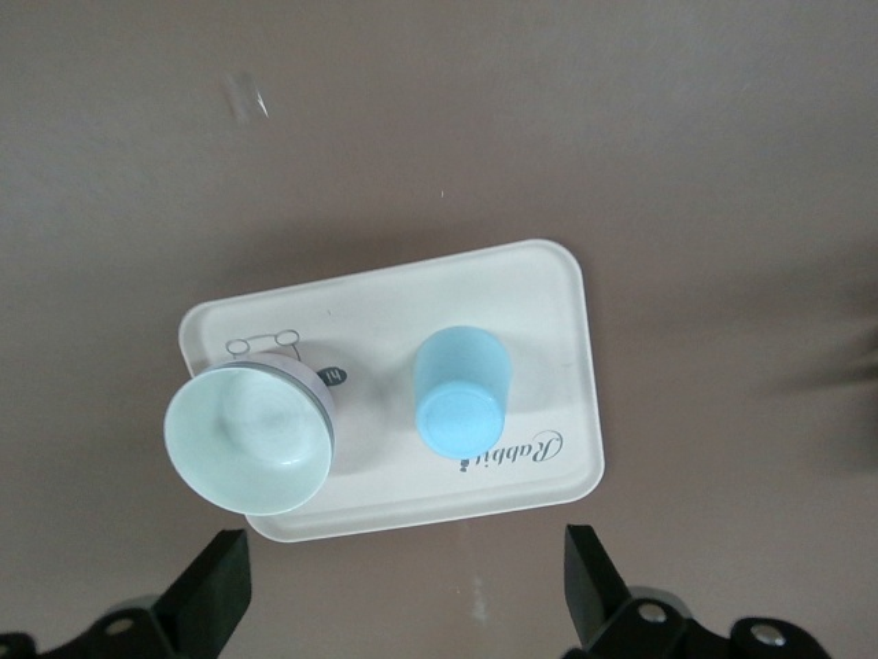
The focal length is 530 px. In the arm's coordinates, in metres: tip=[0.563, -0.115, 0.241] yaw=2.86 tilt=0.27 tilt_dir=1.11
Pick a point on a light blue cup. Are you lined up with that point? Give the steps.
Light blue cup: pixel (461, 364)
Where the gripper would land: (444, 303)
Offset right in the image ≈ 0.012 m
Offset up in the image ≈ -0.025 m
Image right, in the arm's axes = (cos(yaw), sin(yaw)) = (cos(2.86), sin(2.86)) = (-0.961, 0.278)
Image up, in the arm's axes = (-sin(yaw), cos(yaw)) = (-0.278, -0.961)
Move = offset right * image right + offset up * image up = 0.012 * (-0.961, 0.278) + (-0.025) * (-0.278, -0.961) = (-0.005, 0.027) m
New position = tip + move = (0.563, -0.115) + (-0.005, 0.027) = (0.558, -0.088) m
Length of the move = sqrt((-0.005)^2 + 0.027^2) = 0.027 m
Lined up (within 0.02 m)? 0.027 >= 0.02, so no
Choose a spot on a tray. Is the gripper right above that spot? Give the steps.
Tray: pixel (358, 328)
Where the gripper would land: (444, 303)
Offset right in the image ≈ -0.066 m
Offset up in the image ≈ -0.019 m
Image right, in the arm's axes = (cos(yaw), sin(yaw)) = (cos(2.86), sin(2.86)) = (-0.961, 0.278)
Image up, in the arm's axes = (-sin(yaw), cos(yaw)) = (-0.278, -0.961)
Move = offset right * image right + offset up * image up = -0.066 * (-0.961, 0.278) + (-0.019) * (-0.278, -0.961) = (0.069, 0.000) m
New position = tip + move = (0.563, -0.115) + (0.069, 0.000) = (0.632, -0.115) m
Length of the move = sqrt(0.069^2 + 0.000^2) = 0.069 m
Lined up (within 0.02 m)? 0.069 >= 0.02, so no
